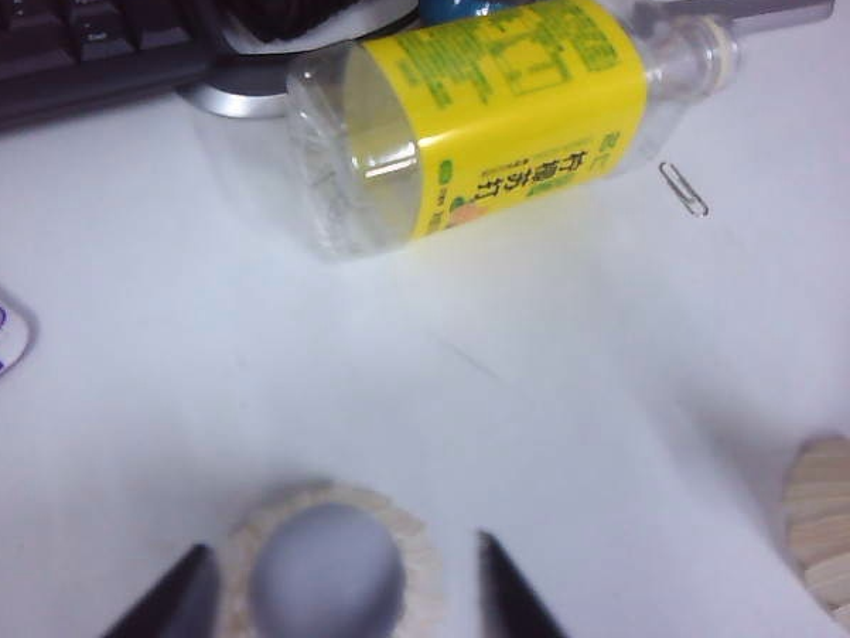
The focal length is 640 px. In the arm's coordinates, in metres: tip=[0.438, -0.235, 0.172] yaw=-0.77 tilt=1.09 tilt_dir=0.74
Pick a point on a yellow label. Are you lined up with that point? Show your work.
Yellow label: at (525, 96)
Going straight down, the gripper lands at: (344, 567)
Offset right in the picture ≈ 0.046 m
Offset up in the picture ≈ 0.138 m
Picture right, in the arm's axes = (cos(yaw), sin(yaw)) = (cos(-0.77), sin(-0.77)) = (0.718, -0.696)
Picture up, in the arm's axes = (-sin(yaw), cos(yaw)) = (0.696, 0.718)
Move = offset right × picture right + offset up × picture up = 0.046 × (0.718, -0.696) + 0.138 × (0.696, 0.718) = (0.129, 0.067) m
Target = tip + move = (0.438, -0.235) + (0.129, 0.067) = (0.567, -0.168) m
Length of the move = √(0.129² + 0.067²) = 0.145 m
Lined up (within 0.02 m)? 0.145 ≥ 0.02, so no
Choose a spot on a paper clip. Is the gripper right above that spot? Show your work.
Paper clip: at (678, 184)
Going straight down, the gripper lands at: (344, 567)
Offset right in the picture ≈ 0.128 m
Offset up in the picture ≈ 0.164 m
Picture right, in the arm's axes = (cos(yaw), sin(yaw)) = (cos(-0.77), sin(-0.77)) = (0.718, -0.696)
Picture up, in the arm's axes = (-sin(yaw), cos(yaw)) = (0.696, 0.718)
Move = offset right × picture right + offset up × picture up = 0.128 × (0.718, -0.696) + 0.164 × (0.696, 0.718) = (0.206, 0.029) m
Target = tip + move = (0.438, -0.235) + (0.206, 0.029) = (0.644, -0.206) m
Length of the move = √(0.206² + 0.029²) = 0.208 m
Lined up (within 0.02 m)? 0.208 ≥ 0.02, so no
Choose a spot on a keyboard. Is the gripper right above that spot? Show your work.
Keyboard: at (50, 37)
Going straight down, the gripper lands at: (344, 567)
Offset right in the picture ≈ -0.108 m
Offset up in the picture ≈ 0.169 m
Picture right, in the arm's axes = (cos(yaw), sin(yaw)) = (cos(-0.77), sin(-0.77)) = (0.718, -0.696)
Picture up, in the arm's axes = (-sin(yaw), cos(yaw)) = (0.696, 0.718)
Move = offset right × picture right + offset up × picture up = -0.108 × (0.718, -0.696) + 0.169 × (0.696, 0.718) = (0.040, 0.197) m
Target = tip + move = (0.438, -0.235) + (0.040, 0.197) = (0.478, -0.038) m
Length of the move = √(0.040² + 0.197²) = 0.201 m
Lined up (within 0.02 m)? 0.201 ≥ 0.02, so no
